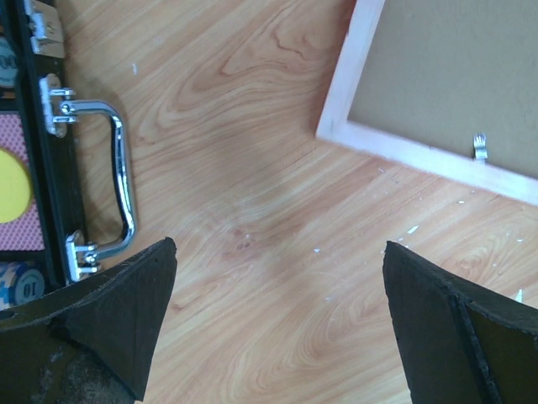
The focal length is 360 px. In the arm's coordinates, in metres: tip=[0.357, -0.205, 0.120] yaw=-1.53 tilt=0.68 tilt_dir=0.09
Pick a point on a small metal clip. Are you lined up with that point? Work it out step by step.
Small metal clip: pixel (478, 139)
Where the gripper would land if it went straight down: (284, 197)
Gap right in the picture: about 0.127 m
Gap up in the picture: about 0.043 m
Picture right, in the arm's axes = (cos(yaw), sin(yaw)) = (cos(-1.53), sin(-1.53)) = (0.041, -0.999)
Picture up, in the arm's axes = (-sin(yaw), cos(yaw)) = (0.999, 0.041)
Move = gap right * picture right + gap up * picture up = 0.127 * (0.041, -0.999) + 0.043 * (0.999, 0.041) = (0.048, -0.125) m
New position = tip + move = (0.357, -0.205) + (0.048, -0.125) = (0.405, -0.330) m
Distance to move = sqrt(0.048^2 + (-0.125)^2) = 0.134 m
Lined up (within 0.02 m)? 0.134 >= 0.02, so no
